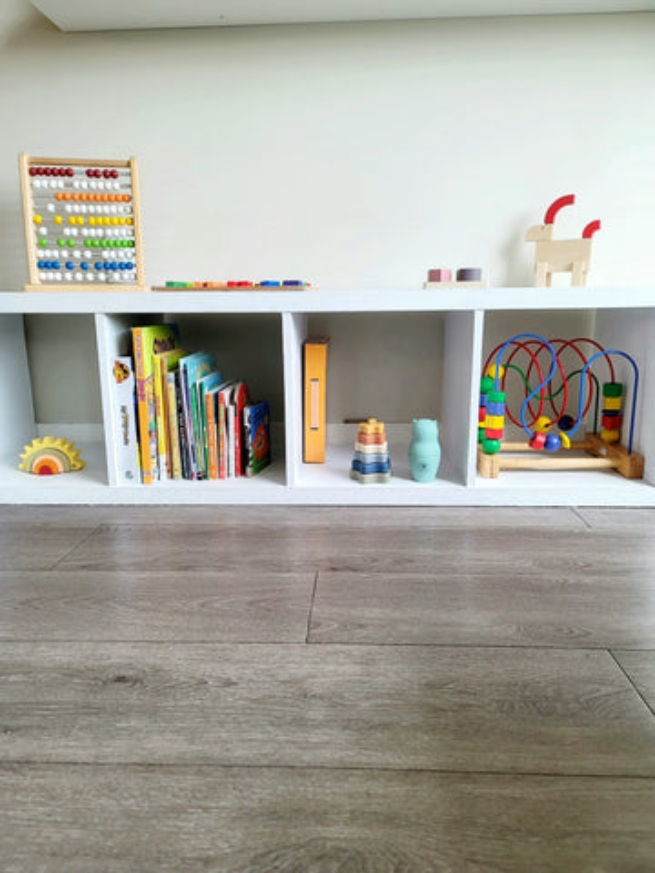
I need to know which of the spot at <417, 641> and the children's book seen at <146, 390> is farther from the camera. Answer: the children's book seen at <146, 390>
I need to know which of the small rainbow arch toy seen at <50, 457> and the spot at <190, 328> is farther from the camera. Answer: the spot at <190, 328>
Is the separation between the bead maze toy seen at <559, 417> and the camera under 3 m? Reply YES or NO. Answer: YES
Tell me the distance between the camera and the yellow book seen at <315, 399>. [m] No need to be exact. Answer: 1.5 m
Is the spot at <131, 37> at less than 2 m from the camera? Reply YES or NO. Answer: YES
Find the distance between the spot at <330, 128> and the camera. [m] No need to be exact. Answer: 1.5 m
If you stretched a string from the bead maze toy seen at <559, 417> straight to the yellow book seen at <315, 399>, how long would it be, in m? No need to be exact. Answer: 0.5 m
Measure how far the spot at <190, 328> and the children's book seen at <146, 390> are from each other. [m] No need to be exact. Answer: 0.4 m
